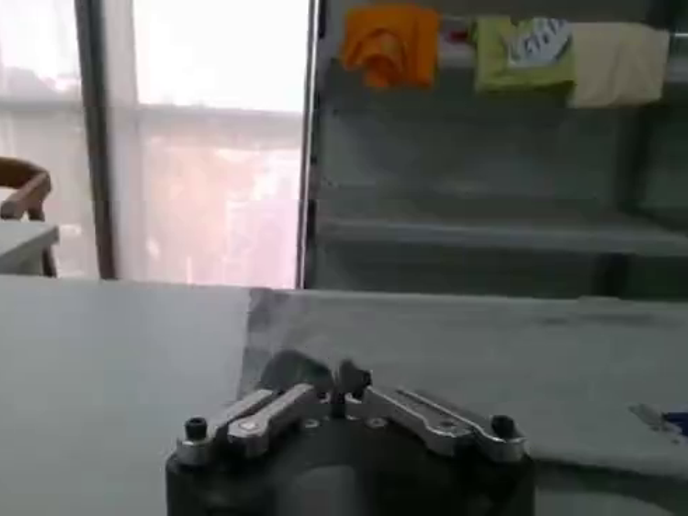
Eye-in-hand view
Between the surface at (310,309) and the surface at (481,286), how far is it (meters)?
1.142
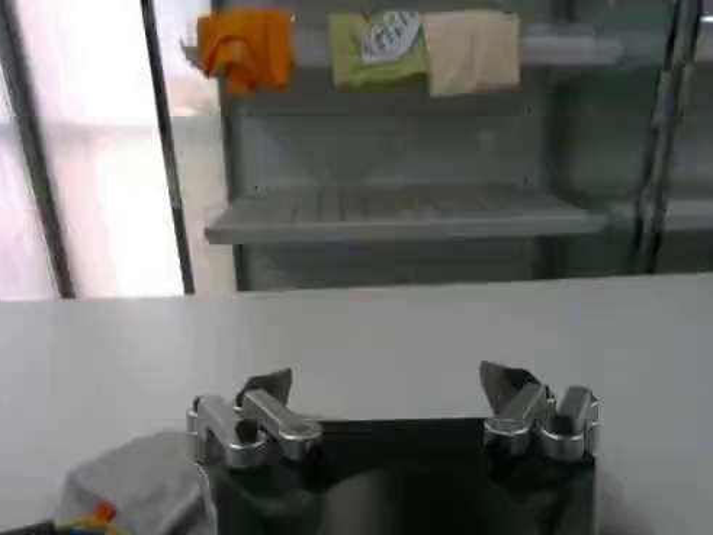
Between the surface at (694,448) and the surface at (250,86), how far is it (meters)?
0.949
